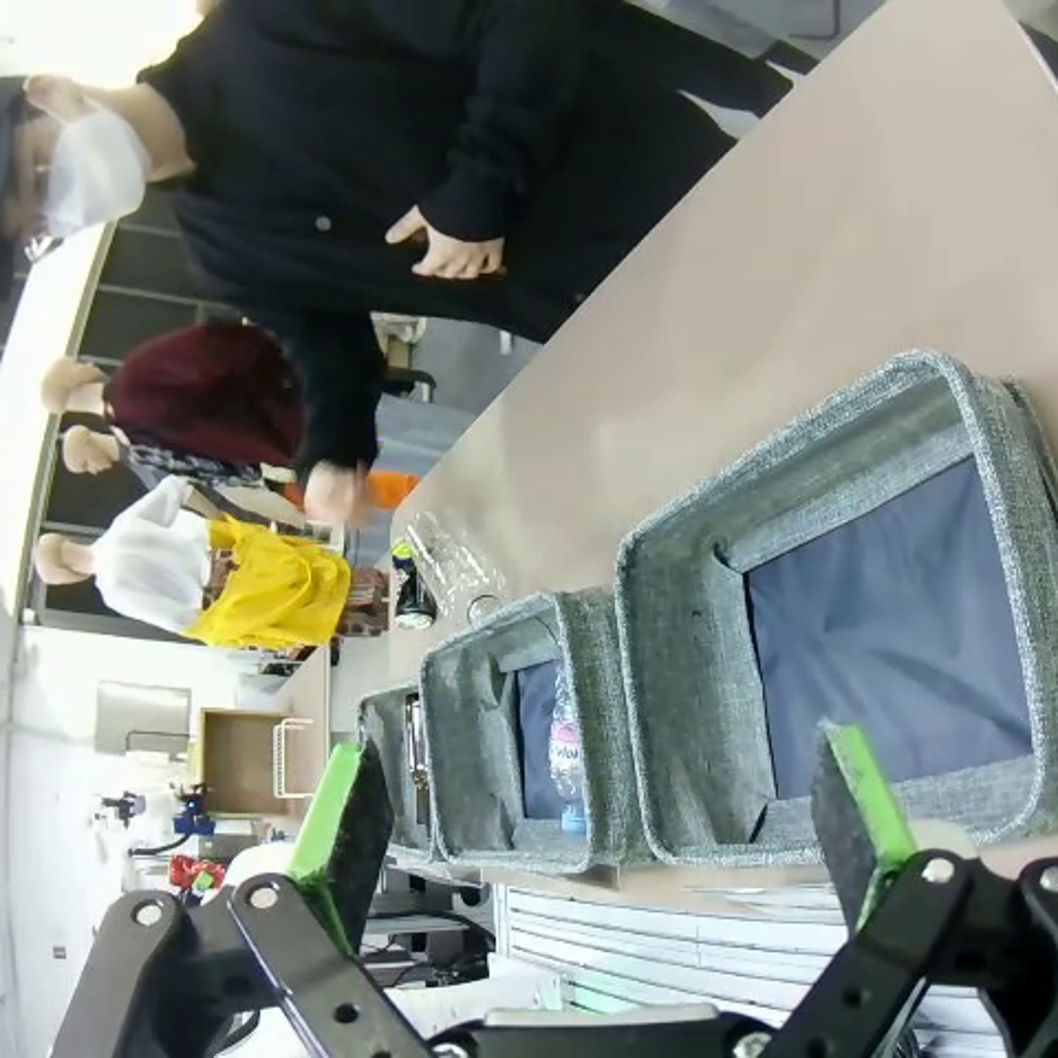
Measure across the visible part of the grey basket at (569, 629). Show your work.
Real span ≈ 22.9 cm
Edges: (508, 606), (547, 872)
Span in pixels = √((547 − 508)² + (872 − 606)²) = 269 px
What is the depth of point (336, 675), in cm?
256.2
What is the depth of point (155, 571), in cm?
239.0
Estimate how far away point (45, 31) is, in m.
2.91
